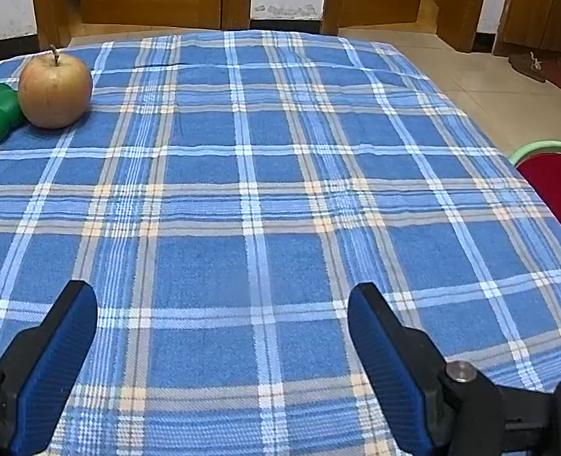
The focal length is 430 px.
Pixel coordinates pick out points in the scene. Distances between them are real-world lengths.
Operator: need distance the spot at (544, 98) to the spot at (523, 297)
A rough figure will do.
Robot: roughly 215 cm
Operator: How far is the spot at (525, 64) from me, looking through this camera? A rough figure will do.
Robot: 208 cm from the camera.
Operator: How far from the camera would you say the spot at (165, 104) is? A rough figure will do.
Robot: Estimated at 37 cm.
